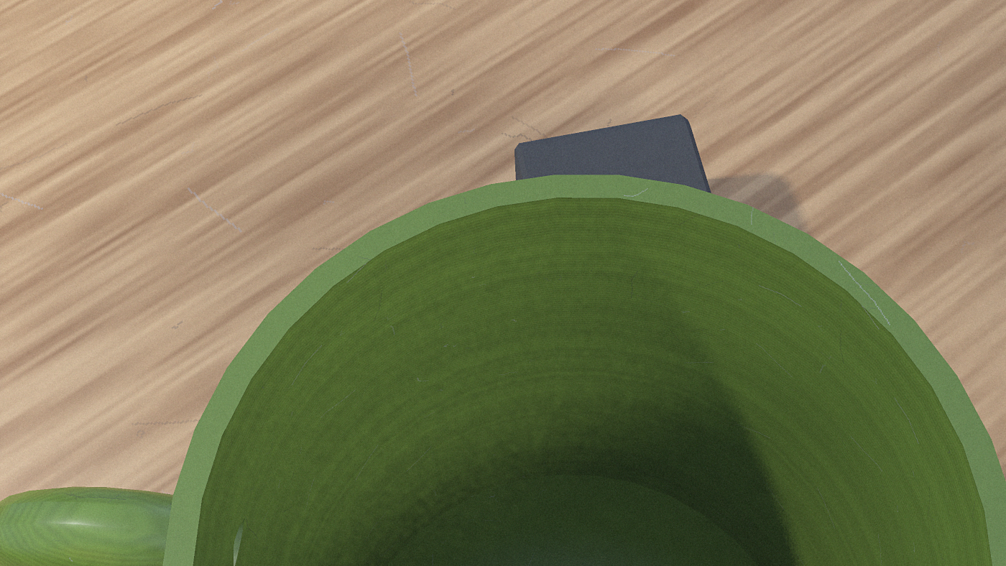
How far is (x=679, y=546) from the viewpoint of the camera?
0.735ft

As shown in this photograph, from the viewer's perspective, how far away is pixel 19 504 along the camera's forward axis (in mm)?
148

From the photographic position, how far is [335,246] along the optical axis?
258mm

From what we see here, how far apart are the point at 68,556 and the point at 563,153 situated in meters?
0.119

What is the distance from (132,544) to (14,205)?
0.467ft

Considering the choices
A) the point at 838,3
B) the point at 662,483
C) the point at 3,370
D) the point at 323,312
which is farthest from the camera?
the point at 838,3

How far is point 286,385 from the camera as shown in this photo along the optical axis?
146 mm

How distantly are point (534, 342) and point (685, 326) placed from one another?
0.022 meters

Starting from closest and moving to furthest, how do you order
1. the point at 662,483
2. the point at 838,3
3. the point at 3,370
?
1. the point at 662,483
2. the point at 3,370
3. the point at 838,3

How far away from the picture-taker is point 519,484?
0.230m

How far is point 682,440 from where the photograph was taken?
0.204m

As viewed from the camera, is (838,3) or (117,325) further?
(838,3)

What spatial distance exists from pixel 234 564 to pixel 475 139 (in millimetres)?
140

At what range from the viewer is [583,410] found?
0.203m

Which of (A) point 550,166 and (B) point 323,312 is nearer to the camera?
(B) point 323,312

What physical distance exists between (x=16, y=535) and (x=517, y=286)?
6.5cm

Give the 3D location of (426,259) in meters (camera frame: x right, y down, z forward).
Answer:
(-0.009, -0.003, 0.150)

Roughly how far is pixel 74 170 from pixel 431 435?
11.5 cm

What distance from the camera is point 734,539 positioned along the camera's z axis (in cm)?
22.4

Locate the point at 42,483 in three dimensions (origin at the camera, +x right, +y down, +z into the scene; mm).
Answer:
(-84, 36, 238)

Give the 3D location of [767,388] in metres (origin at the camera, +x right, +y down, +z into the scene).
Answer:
(0.035, 0.014, 0.171)

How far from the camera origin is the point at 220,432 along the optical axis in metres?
0.134
